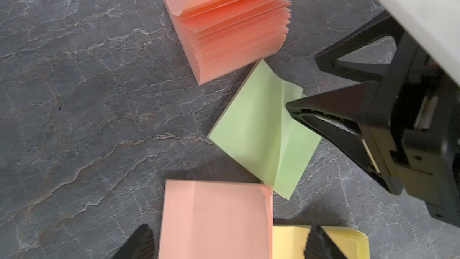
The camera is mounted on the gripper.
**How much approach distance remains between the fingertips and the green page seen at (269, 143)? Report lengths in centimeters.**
11.0 centimeters more.

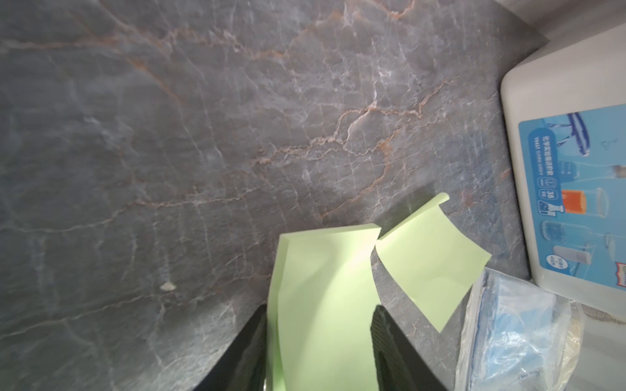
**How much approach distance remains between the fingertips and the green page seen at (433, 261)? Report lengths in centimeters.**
6.6 centimeters more.

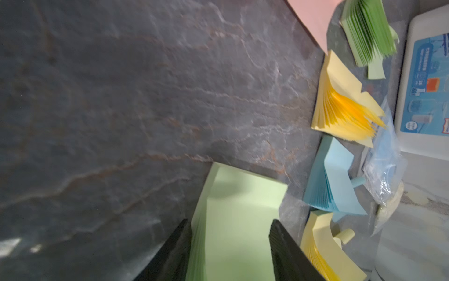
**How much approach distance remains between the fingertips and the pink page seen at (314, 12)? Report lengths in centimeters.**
11.0 centimeters more.

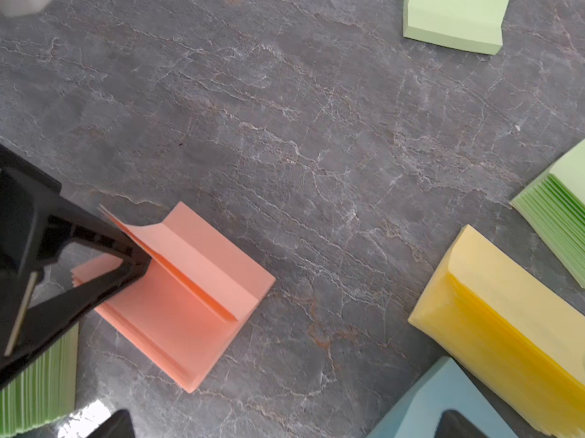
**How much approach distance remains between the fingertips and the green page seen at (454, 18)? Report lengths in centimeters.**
24.2 centimeters more.

